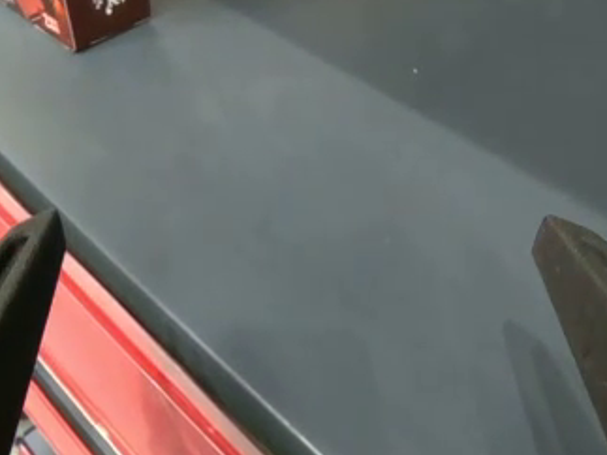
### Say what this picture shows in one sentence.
A close view of a mostly bare dark grey surface between two dark gripper fingers, with part of a box at the top left and glossy red panels at the lower left.

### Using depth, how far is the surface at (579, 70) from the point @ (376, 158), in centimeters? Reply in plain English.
The surface at (579, 70) and the point @ (376, 158) sit about 11.8 cm from each other.

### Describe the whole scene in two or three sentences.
A smooth dark grey surface fills most of the view, with a darker band across the upper right. Part of a red and brown box with a white snowflake-like mark sits at the top left, and shiny red panels run below the surface's edge at the lower left. Dark gripper fingers come in from the left and right sides.

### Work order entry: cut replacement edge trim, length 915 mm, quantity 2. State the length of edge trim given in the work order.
The edge trim length is 915 mm.

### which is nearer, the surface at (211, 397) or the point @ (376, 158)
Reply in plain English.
From the camera's viewpoint, the closer of the surface at (211, 397) and the point @ (376, 158) is the surface at (211, 397).

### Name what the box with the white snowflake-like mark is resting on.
The dark grey surface.

